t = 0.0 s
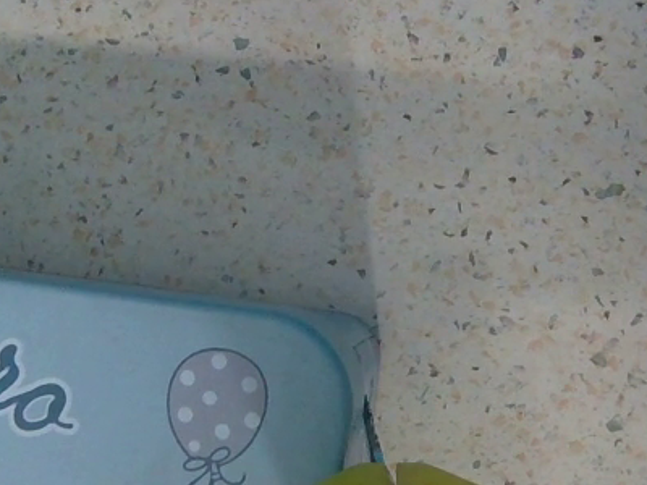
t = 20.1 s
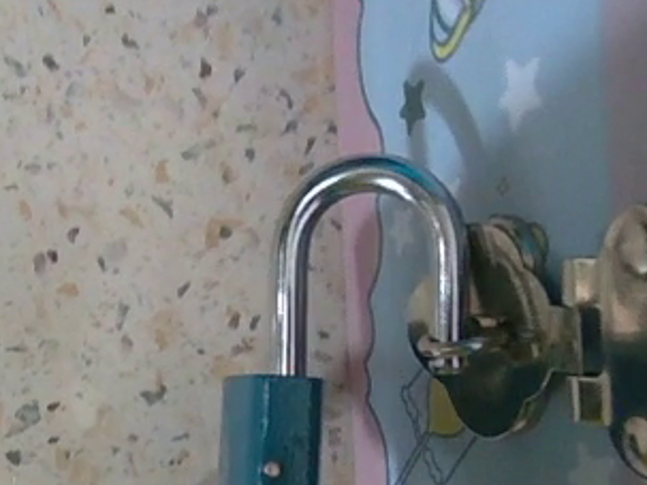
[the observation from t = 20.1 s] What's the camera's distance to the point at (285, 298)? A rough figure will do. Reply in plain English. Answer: The depth is 0.09 m.
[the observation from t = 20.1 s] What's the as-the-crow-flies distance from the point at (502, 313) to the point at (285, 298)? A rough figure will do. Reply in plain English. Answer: 0.02 m
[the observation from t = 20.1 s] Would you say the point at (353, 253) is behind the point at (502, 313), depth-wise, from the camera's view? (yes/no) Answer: Yes.
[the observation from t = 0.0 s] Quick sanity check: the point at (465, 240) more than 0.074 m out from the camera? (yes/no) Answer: Yes.
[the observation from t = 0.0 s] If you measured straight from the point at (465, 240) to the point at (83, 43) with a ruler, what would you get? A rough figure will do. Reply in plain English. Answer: approx 0.12 m
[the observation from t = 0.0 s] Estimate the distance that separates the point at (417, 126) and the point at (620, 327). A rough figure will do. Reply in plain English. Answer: Somewhere around 0.08 m.
